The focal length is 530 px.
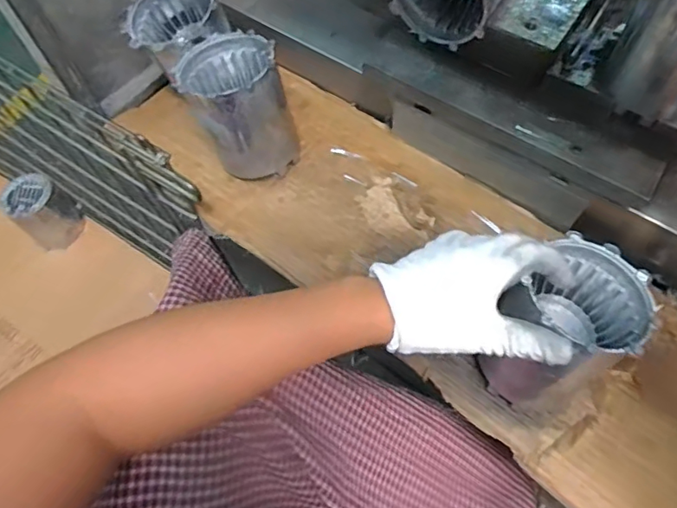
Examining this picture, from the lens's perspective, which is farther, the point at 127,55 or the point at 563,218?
the point at 127,55

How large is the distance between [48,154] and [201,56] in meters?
0.422

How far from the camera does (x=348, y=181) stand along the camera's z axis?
557 millimetres

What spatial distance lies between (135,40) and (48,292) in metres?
0.613

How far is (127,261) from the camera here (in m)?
1.017

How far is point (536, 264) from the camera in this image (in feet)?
1.208

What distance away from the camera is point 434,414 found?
0.570m

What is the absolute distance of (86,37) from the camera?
56.9cm

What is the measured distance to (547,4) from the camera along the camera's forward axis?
1.519ft

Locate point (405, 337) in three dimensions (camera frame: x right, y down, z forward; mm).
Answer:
(48, 59, 380)

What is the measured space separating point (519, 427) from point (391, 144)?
30.8 centimetres

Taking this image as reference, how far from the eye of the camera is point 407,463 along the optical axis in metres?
0.527

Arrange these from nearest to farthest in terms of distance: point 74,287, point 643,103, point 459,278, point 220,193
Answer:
1. point 459,278
2. point 643,103
3. point 220,193
4. point 74,287

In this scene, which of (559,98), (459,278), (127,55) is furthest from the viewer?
(127,55)

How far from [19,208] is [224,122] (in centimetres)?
58.2

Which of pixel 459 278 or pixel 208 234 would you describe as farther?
pixel 208 234

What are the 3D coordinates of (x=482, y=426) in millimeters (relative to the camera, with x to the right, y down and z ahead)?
(121, 143, 450)

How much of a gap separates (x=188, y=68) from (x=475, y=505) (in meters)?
0.525

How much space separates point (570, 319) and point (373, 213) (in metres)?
0.211

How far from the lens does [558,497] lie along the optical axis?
42.7 cm

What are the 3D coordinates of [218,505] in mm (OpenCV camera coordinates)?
(-88, 184, 404)

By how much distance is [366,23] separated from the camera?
54.4cm

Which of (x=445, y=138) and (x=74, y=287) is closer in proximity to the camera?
(x=445, y=138)
